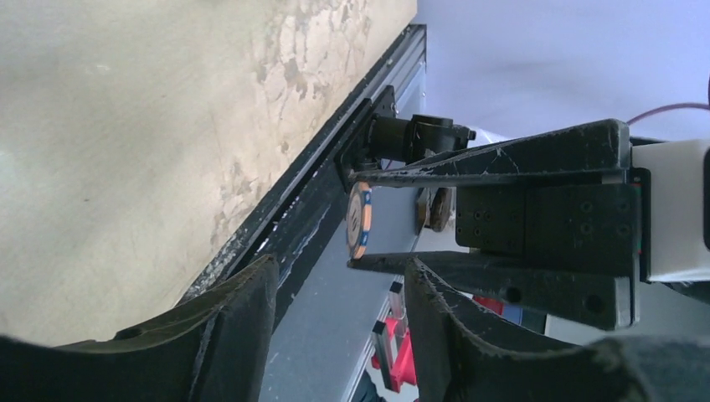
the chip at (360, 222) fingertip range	3.0 cm
